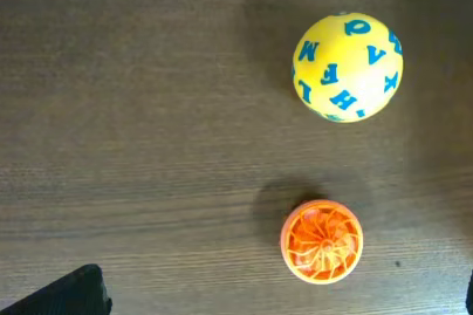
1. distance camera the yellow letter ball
204mm.
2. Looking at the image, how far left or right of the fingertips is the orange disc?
About 20mm to the right, I think.
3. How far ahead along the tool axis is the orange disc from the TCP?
Still 116mm.
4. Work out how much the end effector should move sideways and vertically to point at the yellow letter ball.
32mm to the right and 30mm up.
